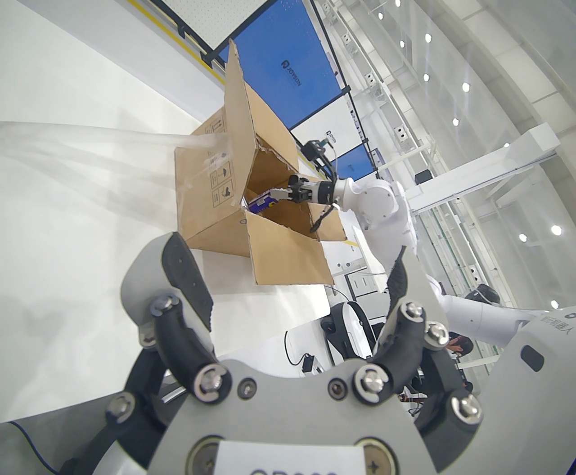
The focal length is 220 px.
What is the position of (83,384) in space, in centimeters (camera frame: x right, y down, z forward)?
(-24.2, 16.9, 22.5)

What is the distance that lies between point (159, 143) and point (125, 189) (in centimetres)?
13.9

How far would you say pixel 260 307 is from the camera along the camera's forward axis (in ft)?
1.746

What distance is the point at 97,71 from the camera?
369 mm

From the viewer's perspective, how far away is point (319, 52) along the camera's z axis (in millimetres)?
2350

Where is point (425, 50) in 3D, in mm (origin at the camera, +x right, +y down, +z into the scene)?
(4955, -7060, 7503)

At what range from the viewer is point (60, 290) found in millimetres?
239

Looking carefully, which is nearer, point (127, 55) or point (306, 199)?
point (306, 199)

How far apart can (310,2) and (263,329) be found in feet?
9.200

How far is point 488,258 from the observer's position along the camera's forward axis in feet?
24.531

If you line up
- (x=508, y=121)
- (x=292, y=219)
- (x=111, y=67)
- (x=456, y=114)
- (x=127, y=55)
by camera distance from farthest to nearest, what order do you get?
(x=456, y=114)
(x=508, y=121)
(x=127, y=55)
(x=292, y=219)
(x=111, y=67)

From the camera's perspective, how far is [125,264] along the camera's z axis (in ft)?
1.024

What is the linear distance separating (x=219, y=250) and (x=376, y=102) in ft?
30.447

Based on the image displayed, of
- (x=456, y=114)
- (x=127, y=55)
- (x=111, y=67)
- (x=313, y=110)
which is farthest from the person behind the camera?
(x=456, y=114)

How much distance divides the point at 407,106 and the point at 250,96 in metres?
10.042

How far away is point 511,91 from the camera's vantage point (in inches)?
229.41

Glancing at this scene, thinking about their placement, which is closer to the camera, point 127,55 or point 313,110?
point 127,55

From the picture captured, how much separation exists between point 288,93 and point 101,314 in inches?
125.28

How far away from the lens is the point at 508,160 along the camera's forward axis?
604.2 centimetres

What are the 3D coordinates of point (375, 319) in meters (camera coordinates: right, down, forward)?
(1.208, 1.186, 3.097)

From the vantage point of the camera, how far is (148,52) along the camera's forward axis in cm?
142.0

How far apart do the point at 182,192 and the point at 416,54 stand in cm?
1114.9

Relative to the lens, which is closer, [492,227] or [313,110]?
[313,110]
